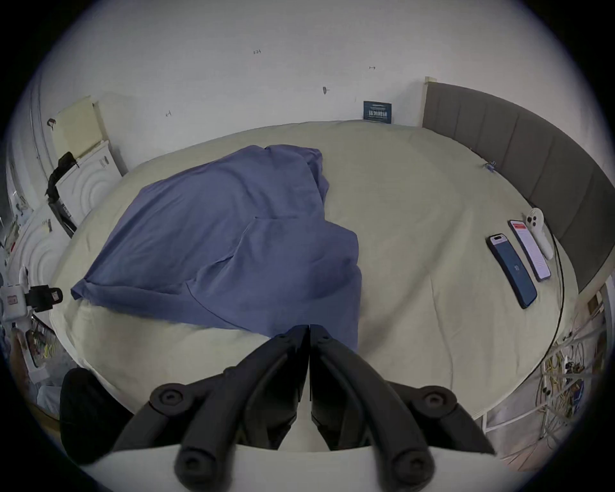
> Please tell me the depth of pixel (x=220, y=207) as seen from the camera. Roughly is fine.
Roughly 12 in from the viewpoint.
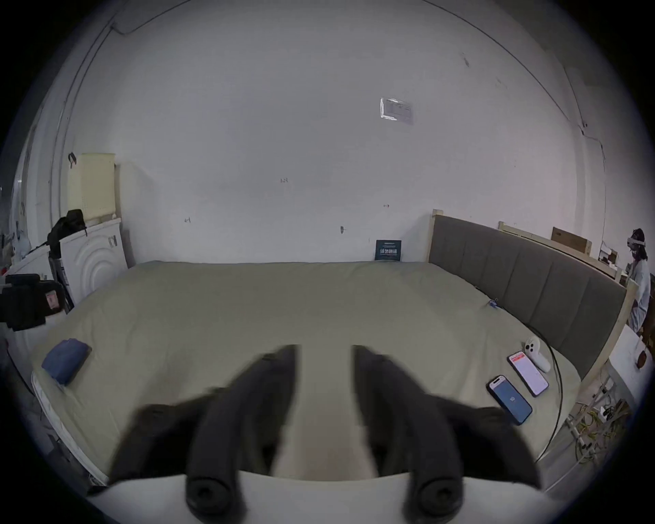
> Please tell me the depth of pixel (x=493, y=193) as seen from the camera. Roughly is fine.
Roughly 45 in from the viewpoint.
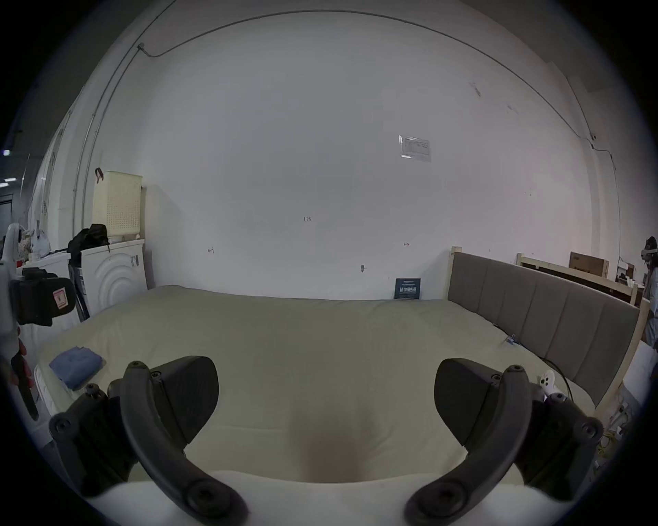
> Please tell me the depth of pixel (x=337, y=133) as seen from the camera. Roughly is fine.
Roughly 40 in from the viewpoint.
